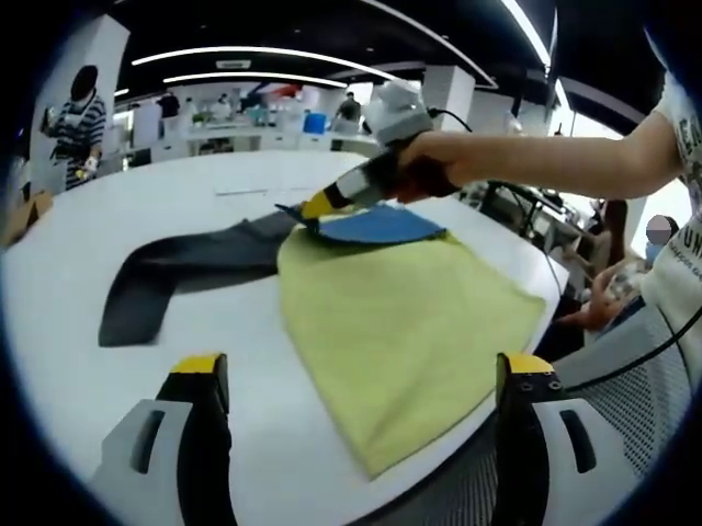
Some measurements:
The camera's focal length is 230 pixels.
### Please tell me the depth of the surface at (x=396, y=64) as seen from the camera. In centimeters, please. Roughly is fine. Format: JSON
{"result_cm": 357}

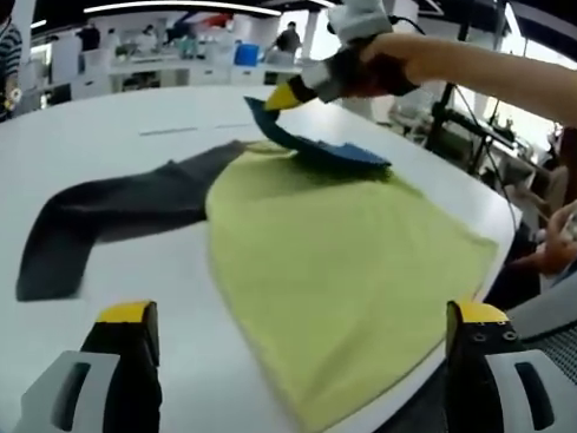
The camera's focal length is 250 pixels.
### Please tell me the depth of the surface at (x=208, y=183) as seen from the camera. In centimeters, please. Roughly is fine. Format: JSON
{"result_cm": 32}

